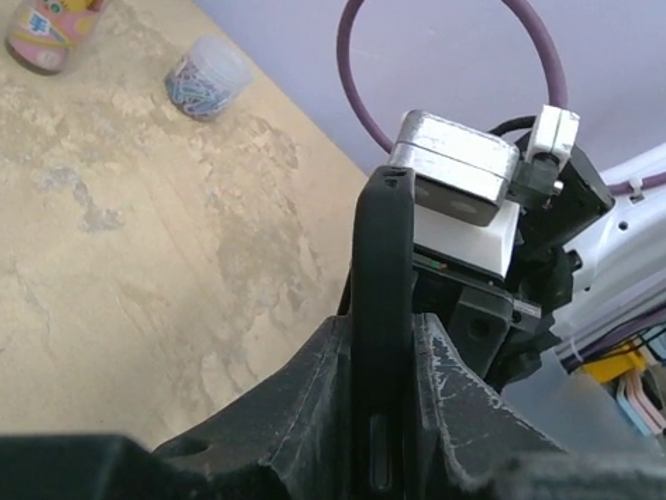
From the camera, how far is the spot at pixel (28, 206)? Report lengths in centimeters.
40.2 cm
Depth to the spot at pixel (469, 157), please. Report lengths in centimeters.
20.0 cm
The spot at pixel (117, 120) — depth? Report lengths in centimeters.
50.2 cm
